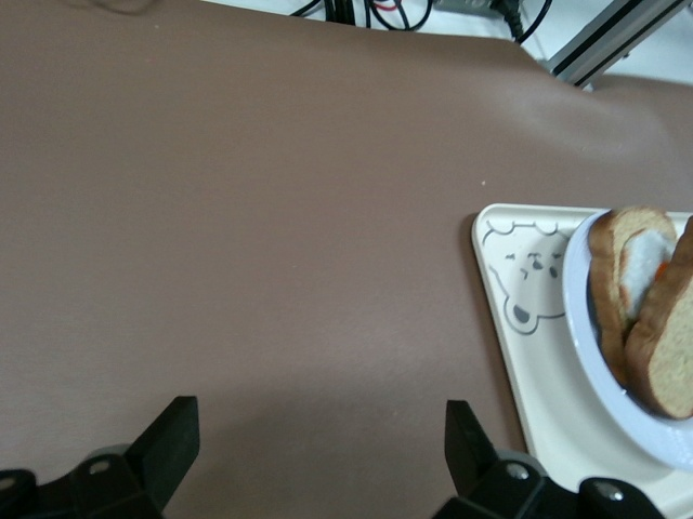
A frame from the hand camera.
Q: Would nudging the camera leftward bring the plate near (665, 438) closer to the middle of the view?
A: no
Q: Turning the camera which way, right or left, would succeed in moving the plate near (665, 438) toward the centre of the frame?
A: right
